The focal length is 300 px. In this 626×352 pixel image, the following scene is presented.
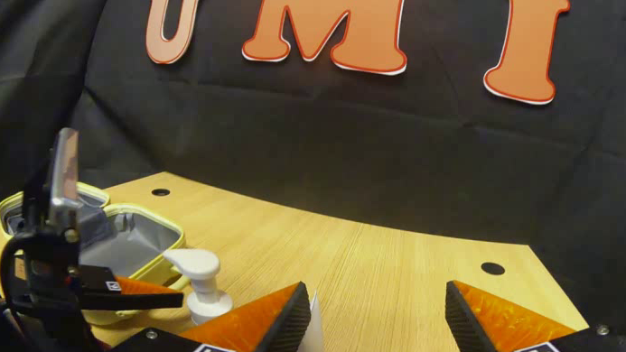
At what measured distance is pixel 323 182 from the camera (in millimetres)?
644

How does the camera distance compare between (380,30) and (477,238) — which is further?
(477,238)

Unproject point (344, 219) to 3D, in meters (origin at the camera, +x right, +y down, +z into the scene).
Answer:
(0.072, 0.117, 0.673)

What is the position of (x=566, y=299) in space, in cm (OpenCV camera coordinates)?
(44.2, 27.6, 33.4)

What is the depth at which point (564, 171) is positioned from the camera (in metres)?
0.440

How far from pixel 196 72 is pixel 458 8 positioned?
0.601 meters

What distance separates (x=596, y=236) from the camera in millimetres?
443

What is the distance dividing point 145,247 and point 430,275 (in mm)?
526

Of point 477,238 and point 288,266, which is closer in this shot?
point 288,266

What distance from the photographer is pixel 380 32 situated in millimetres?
463

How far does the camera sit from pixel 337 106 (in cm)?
55.5

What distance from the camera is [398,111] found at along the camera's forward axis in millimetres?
519

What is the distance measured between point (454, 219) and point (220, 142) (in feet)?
1.923

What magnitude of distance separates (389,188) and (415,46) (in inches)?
13.00

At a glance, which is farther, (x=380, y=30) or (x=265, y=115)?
(x=265, y=115)

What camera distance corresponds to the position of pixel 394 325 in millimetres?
346

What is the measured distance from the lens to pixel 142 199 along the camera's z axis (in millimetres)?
661

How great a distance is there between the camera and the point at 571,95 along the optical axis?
378 millimetres

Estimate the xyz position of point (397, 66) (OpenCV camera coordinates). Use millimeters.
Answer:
(146, -228, 480)

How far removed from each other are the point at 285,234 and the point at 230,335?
19.73 inches

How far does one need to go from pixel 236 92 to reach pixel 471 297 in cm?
63.0
